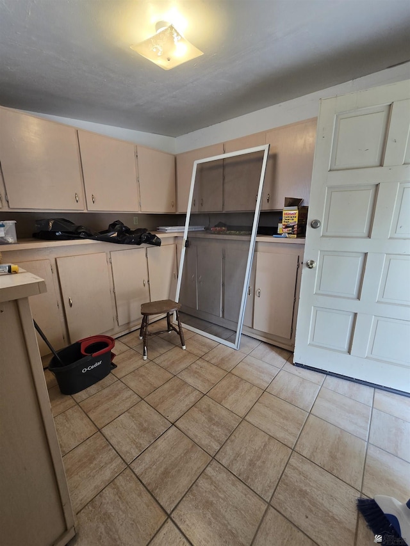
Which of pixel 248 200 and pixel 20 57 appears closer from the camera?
pixel 20 57

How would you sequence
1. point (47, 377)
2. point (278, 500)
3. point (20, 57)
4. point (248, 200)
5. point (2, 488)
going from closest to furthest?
point (2, 488) → point (278, 500) → point (20, 57) → point (47, 377) → point (248, 200)

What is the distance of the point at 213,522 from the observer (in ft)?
3.32

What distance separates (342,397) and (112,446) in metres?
1.66

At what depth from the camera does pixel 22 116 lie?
5.94ft

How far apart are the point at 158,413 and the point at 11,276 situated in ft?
4.19

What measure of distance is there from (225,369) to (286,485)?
935 mm

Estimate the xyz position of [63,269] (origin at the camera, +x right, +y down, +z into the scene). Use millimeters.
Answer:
(-1274, -29, 2010)

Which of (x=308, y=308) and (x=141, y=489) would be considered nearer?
(x=141, y=489)

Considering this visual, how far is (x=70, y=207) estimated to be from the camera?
219 cm

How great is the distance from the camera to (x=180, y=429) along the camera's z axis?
1.45m

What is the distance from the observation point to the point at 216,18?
132cm

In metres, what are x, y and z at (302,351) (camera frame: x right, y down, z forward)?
(0.88, 0.71, 2.03)

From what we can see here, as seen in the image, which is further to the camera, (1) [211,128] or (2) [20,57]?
(1) [211,128]

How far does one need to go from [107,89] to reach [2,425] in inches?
98.5

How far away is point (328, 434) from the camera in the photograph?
1.42 m

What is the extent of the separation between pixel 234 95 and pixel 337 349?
8.34 ft

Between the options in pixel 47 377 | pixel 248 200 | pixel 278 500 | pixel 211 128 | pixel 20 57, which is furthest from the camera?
pixel 211 128

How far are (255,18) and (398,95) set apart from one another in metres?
1.00

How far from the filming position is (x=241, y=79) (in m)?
1.91

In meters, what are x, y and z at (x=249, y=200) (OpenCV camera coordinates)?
(0.47, -0.77, 2.37)

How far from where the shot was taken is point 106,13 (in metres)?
1.26

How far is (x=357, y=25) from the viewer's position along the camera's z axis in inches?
54.0
